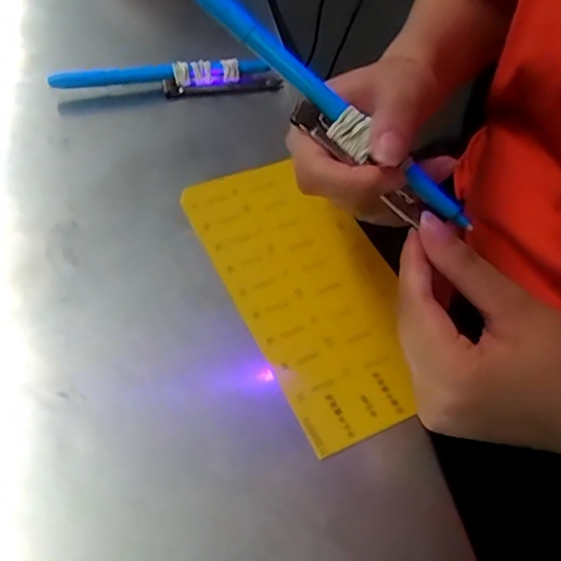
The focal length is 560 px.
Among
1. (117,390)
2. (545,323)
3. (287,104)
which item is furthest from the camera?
(287,104)

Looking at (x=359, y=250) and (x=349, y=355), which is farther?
(x=359, y=250)

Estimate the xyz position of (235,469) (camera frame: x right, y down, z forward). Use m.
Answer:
(-0.022, 0.092, 0.266)

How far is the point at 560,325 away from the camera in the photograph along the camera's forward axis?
0.229 meters

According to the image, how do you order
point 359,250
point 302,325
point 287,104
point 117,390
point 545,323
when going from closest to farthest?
1. point 545,323
2. point 117,390
3. point 302,325
4. point 359,250
5. point 287,104

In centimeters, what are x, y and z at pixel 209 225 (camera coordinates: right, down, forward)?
(-4.4, -3.4, 34.5)

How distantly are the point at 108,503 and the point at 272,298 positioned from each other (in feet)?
0.451

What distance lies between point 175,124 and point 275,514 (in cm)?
27.0

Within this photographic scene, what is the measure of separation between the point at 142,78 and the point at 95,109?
0.041 metres

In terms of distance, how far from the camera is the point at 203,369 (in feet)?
0.959

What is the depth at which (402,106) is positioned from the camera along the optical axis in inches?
9.32

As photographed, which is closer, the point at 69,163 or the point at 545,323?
the point at 545,323

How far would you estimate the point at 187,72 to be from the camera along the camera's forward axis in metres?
0.414

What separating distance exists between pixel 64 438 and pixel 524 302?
0.215 metres

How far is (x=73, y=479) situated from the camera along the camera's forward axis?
0.248m

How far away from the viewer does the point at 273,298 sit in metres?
0.320

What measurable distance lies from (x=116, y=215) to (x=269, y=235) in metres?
0.095

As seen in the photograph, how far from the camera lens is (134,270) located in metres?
0.321

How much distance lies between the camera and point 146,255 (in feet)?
1.076

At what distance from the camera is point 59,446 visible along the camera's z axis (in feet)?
0.834

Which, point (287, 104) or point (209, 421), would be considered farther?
point (287, 104)

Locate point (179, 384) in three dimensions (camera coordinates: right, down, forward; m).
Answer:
(-0.052, 0.054, 0.286)

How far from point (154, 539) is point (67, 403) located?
3.01 inches
